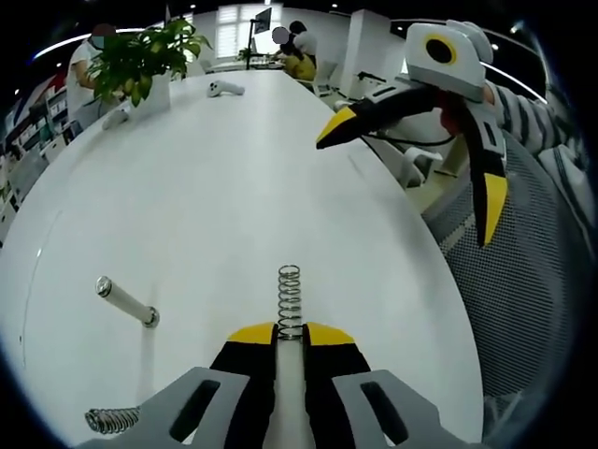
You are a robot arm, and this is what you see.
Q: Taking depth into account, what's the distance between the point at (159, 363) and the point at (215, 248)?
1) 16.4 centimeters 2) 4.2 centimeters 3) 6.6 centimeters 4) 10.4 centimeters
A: 4
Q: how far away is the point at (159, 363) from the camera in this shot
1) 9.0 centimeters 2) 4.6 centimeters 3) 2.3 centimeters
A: 1
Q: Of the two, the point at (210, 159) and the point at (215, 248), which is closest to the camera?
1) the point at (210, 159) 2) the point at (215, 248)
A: 2
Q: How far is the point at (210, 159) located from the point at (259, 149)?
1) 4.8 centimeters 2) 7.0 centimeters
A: 2
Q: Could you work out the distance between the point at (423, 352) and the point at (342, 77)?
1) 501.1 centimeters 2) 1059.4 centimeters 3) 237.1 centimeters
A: 1
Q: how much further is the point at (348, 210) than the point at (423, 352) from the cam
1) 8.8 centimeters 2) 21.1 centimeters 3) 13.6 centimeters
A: 1
